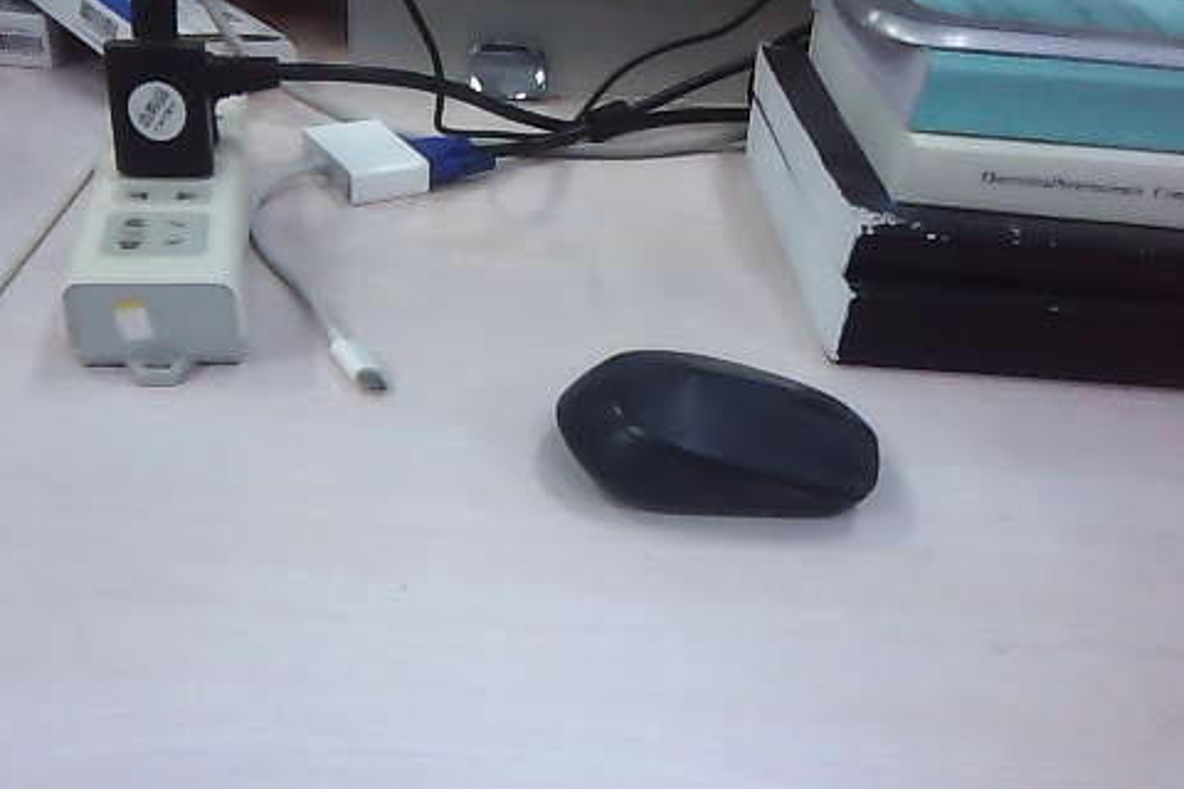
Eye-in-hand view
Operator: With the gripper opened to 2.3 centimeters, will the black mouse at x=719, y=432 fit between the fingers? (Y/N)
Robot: N
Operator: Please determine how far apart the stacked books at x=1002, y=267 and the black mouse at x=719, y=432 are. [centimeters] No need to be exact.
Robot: 16
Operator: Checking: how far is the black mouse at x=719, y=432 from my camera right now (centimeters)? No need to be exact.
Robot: 32
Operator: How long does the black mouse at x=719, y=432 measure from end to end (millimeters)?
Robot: 97
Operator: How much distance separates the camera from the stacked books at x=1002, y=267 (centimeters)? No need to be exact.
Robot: 40
